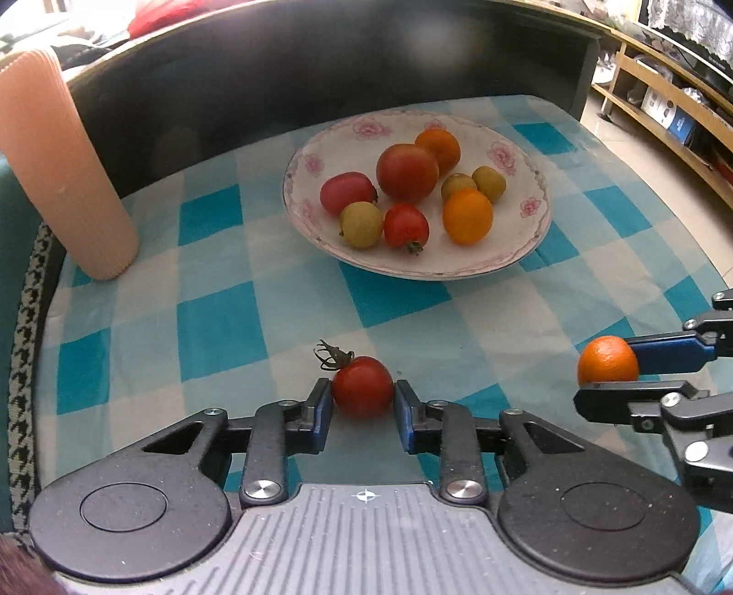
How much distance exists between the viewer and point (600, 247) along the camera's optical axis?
8.31 inches

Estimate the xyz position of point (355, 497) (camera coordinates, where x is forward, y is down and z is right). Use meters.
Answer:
(0.060, 0.037, -0.002)

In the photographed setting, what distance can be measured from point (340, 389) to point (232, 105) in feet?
0.848

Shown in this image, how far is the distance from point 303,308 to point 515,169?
0.600ft

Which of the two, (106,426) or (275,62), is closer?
(106,426)

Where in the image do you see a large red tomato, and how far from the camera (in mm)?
(407, 172), 204 mm

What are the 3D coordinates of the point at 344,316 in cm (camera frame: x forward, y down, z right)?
(19.2, 0.4, -1.1)

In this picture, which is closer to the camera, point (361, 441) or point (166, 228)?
point (361, 441)

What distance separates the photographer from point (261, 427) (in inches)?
3.51

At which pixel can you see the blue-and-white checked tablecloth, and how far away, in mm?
(220, 330), 189 mm

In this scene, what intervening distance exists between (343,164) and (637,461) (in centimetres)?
28.4

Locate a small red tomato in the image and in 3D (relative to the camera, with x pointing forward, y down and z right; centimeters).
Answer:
(362, 387), at (13.7, 3.2, -0.1)

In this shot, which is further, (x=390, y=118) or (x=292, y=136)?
(x=292, y=136)

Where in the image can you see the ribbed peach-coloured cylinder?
(60, 174)

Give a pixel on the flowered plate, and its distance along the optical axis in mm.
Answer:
(527, 247), 172 mm

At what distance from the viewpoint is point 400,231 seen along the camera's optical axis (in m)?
0.190

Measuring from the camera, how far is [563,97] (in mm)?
335

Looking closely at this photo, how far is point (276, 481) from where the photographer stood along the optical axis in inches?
2.57

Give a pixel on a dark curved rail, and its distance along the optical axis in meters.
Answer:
(321, 78), 0.252 meters

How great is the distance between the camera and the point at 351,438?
0.156m

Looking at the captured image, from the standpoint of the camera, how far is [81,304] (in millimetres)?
198

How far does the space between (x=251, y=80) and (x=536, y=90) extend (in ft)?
1.081

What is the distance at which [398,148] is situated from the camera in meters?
0.204
